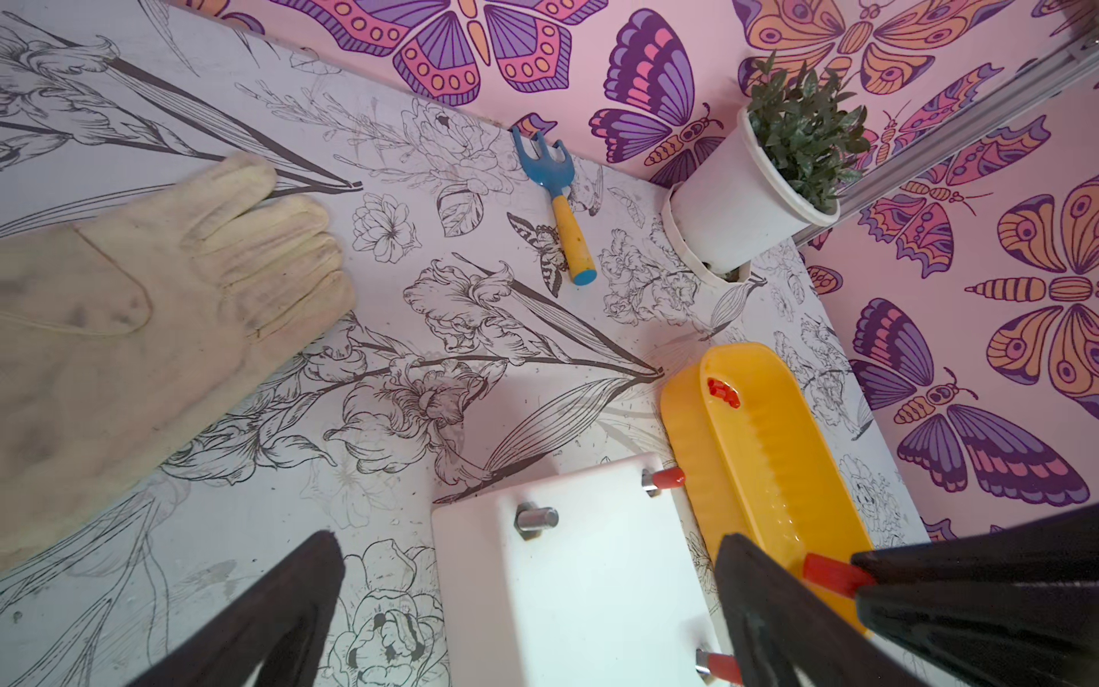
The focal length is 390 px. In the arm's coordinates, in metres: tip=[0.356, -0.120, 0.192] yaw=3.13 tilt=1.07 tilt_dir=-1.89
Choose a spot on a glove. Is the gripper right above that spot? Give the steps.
Glove: at (158, 304)
Spot straight below the gripper: (391, 566)
Error right in the picture ≈ -0.155 m
Error up in the picture ≈ 0.125 m
Picture right, in the arm's axes = (cos(yaw), sin(yaw)) = (cos(3.13), sin(3.13)) = (-1.000, 0.012)
Picture up, in the arm's axes = (-sin(yaw), cos(yaw)) = (-0.012, -1.000)
Move = error right · picture right + error up · picture up = -0.155 · (-1.000, 0.012) + 0.125 · (-0.012, -1.000) = (0.153, -0.127) m
Goal = tip + move = (0.356, -0.120) + (0.153, -0.127) = (0.509, -0.247) m
Distance to move = √(0.153² + (-0.127)²) = 0.199 m
Lined up (within 0.02 m)? 0.199 ≥ 0.02, so no
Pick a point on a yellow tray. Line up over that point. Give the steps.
Yellow tray: at (765, 482)
Spot straight below the gripper: (391, 566)
Error right in the picture ≈ 0.387 m
Error up in the picture ≈ 0.075 m
Picture right, in the arm's axes = (cos(yaw), sin(yaw)) = (cos(3.13), sin(3.13)) = (-1.000, 0.012)
Picture up, in the arm's axes = (-sin(yaw), cos(yaw)) = (-0.012, -1.000)
Move = error right · picture right + error up · picture up = 0.387 · (-1.000, 0.012) + 0.075 · (-0.012, -1.000) = (-0.388, -0.070) m
Goal = tip + move = (0.356, -0.120) + (-0.388, -0.070) = (-0.032, -0.190) m
Distance to move = √((-0.388)² + (-0.070)²) = 0.394 m
Lined up to begin with (within 0.02 m)? 0.394 ≥ 0.02, so no
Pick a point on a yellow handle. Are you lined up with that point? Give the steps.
Yellow handle: at (581, 265)
Spot straight below the gripper: (391, 566)
Error right in the picture ≈ 0.138 m
Error up in the picture ≈ 0.249 m
Picture right, in the arm's axes = (cos(yaw), sin(yaw)) = (cos(3.13), sin(3.13)) = (-1.000, 0.012)
Picture up, in the arm's axes = (-sin(yaw), cos(yaw)) = (-0.012, -1.000)
Move = error right · picture right + error up · picture up = 0.138 · (-1.000, 0.012) + 0.249 · (-0.012, -1.000) = (-0.141, -0.247) m
Goal = tip + move = (0.356, -0.120) + (-0.141, -0.247) = (0.215, -0.367) m
Distance to move = √((-0.141)² + (-0.247)²) = 0.284 m
Lined up (within 0.02 m)? 0.284 ≥ 0.02, so no
